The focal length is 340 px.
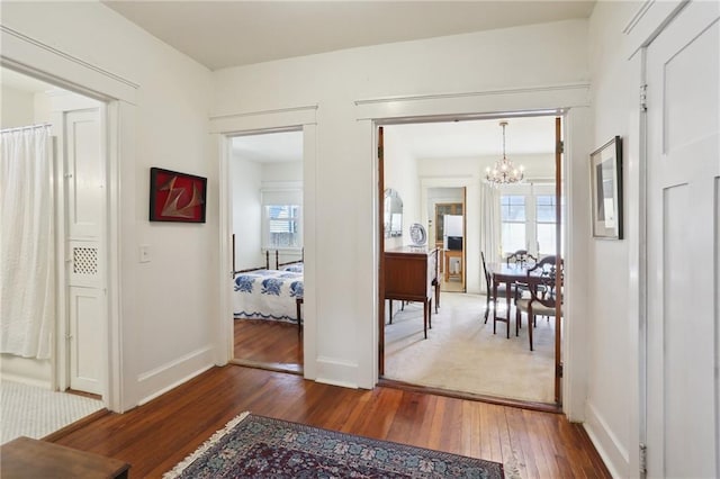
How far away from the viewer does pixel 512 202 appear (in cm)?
654

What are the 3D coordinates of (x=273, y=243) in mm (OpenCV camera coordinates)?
(-1824, 83, 7105)

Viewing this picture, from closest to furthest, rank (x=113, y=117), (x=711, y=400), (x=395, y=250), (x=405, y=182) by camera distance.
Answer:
(x=711, y=400) < (x=113, y=117) < (x=395, y=250) < (x=405, y=182)

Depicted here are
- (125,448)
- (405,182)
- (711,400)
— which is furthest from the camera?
(405,182)

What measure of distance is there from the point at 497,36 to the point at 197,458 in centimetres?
329

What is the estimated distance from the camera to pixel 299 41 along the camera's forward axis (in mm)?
2572

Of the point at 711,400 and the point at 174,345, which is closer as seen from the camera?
the point at 711,400

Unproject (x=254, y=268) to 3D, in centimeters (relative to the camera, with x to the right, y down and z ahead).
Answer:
(-219, 60, 698)

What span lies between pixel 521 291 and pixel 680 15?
3.86 m

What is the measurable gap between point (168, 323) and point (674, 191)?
318 cm

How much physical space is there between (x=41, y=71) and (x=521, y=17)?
2.93 meters

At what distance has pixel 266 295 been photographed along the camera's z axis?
4559 mm

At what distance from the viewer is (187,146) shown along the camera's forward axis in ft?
9.27

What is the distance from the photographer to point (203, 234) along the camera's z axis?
9.87 feet

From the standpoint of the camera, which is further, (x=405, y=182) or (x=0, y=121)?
(x=405, y=182)

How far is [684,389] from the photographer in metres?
1.23

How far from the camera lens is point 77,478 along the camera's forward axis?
1.06 m

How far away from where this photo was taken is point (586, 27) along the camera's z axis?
7.35 feet

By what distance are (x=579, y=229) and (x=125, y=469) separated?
2644 mm

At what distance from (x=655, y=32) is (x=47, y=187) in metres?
3.84

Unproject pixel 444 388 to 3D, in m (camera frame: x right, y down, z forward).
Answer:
(0.68, 1.19, 2.67)

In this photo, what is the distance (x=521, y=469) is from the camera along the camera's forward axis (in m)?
1.77

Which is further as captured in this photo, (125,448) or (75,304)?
(75,304)
